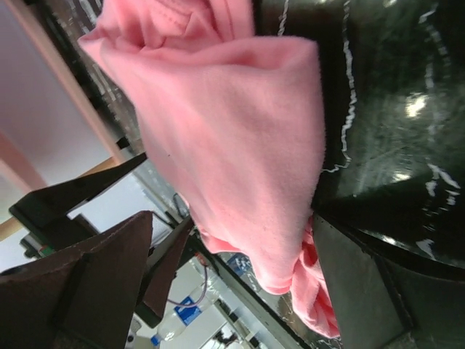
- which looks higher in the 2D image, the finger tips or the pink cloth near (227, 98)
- In the 2D image, the pink cloth near (227, 98) appears higher than the finger tips.
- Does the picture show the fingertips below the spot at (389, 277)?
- No.
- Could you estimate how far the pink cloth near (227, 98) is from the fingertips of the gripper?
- Distance is 69 mm.
